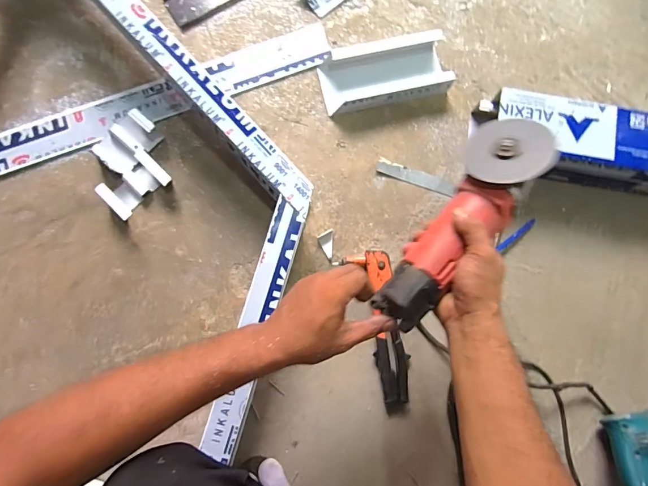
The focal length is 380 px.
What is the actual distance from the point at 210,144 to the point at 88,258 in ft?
0.94

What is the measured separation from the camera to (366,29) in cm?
74.4

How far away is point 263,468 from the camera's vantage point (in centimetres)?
60.3

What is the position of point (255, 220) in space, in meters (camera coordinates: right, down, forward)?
(-0.122, -0.041, 0.682)

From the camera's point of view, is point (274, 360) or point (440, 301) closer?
point (274, 360)

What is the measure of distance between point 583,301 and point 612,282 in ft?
0.22

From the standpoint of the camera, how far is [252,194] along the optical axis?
687mm

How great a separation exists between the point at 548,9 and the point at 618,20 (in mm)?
144

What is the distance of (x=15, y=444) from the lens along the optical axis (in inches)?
10.60

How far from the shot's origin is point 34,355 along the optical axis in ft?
2.10

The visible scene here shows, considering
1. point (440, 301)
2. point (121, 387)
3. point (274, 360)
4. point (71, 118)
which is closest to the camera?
point (121, 387)

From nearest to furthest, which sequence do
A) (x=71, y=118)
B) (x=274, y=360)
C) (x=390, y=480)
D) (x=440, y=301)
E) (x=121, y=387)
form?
(x=121, y=387) < (x=274, y=360) < (x=440, y=301) < (x=390, y=480) < (x=71, y=118)

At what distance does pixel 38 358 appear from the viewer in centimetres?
64.1

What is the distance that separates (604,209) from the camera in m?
0.69

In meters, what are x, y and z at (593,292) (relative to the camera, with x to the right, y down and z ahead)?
(0.479, 0.088, 0.675)

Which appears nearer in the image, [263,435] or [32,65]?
[263,435]

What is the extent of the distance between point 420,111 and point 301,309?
1.619ft

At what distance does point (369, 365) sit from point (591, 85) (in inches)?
26.80

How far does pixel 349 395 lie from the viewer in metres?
0.64

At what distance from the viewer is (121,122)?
68.7cm

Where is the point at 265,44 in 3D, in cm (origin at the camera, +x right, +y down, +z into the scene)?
(-11.2, -38.3, 73.7)

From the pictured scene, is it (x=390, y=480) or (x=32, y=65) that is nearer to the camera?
(x=390, y=480)

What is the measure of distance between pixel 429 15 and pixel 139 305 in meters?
0.77
